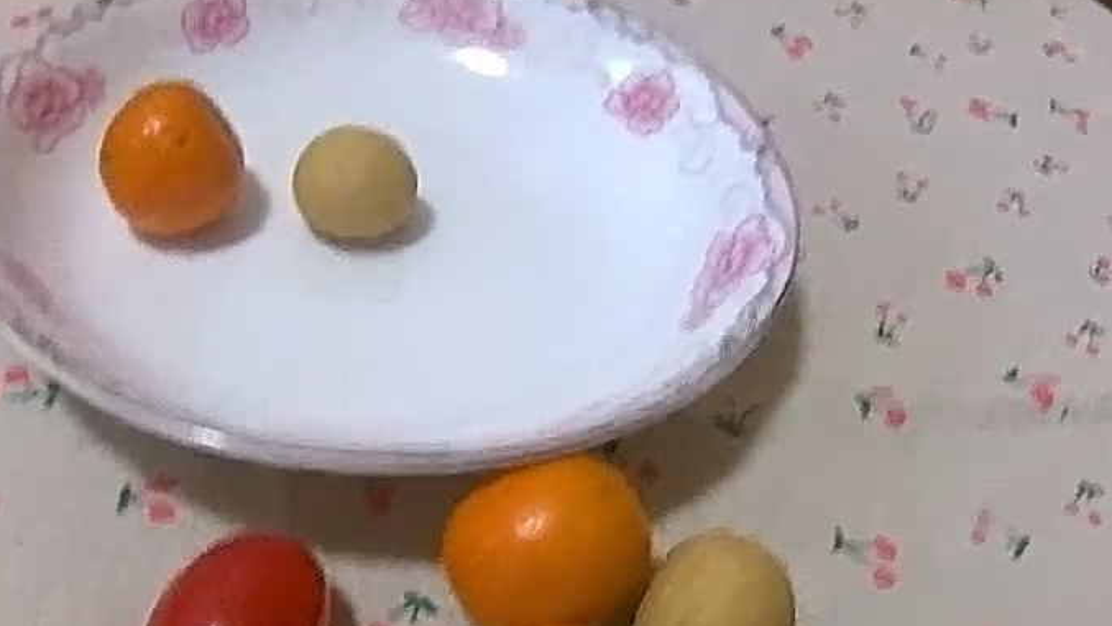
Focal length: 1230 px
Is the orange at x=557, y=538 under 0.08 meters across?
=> yes
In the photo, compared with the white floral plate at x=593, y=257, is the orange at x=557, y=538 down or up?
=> down
